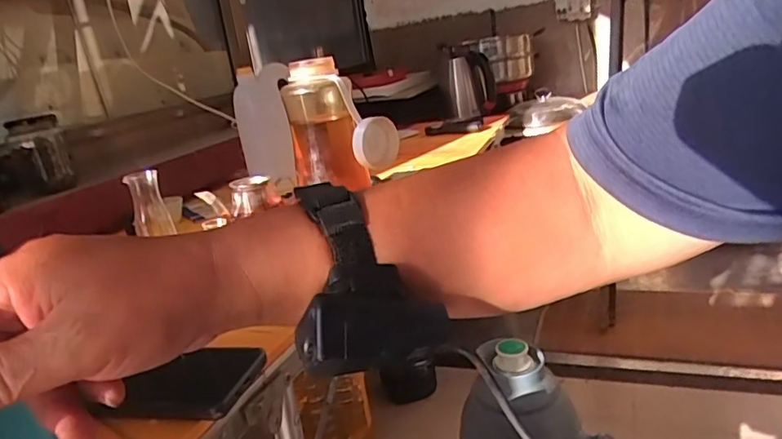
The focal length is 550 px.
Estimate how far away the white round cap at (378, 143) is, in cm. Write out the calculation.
Opposite edges: (375, 116), (375, 171)
Actual size ≈ 7.0 cm
Apparent size = 171 − 116 = 55 px
Depth = focal length × actual size ÷ apparent size = 550 × 7.0 ÷ 55 = 70.0 cm
